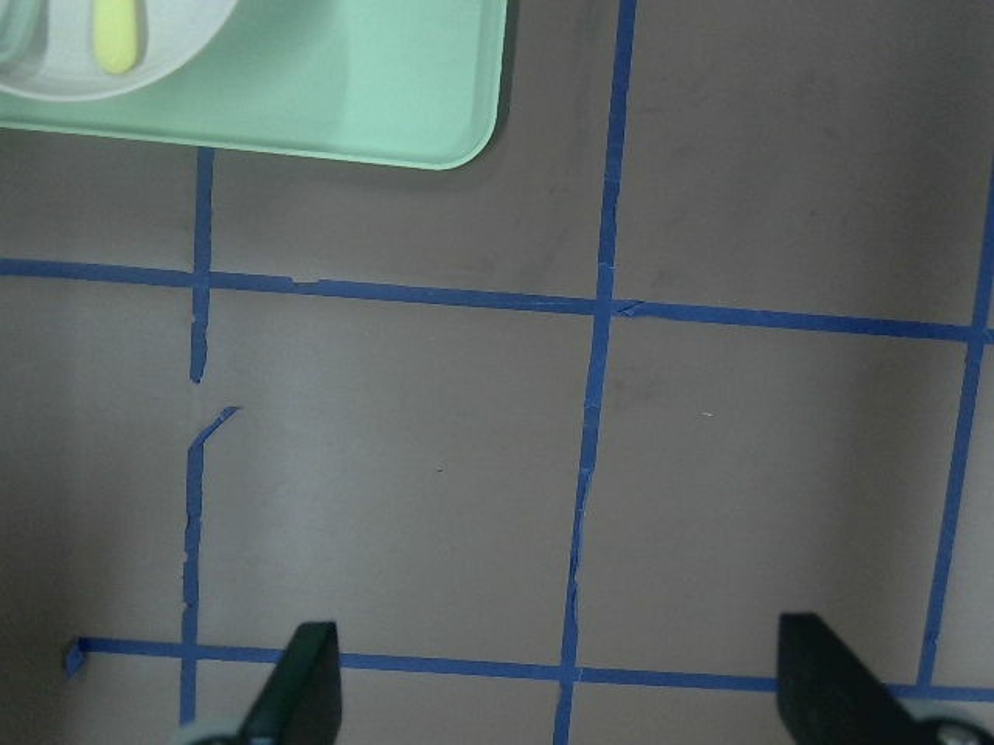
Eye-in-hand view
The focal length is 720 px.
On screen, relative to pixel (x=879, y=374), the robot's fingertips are lower.
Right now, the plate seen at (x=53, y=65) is 44.3 centimetres from the gripper tips.
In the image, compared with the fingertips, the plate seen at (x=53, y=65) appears higher.
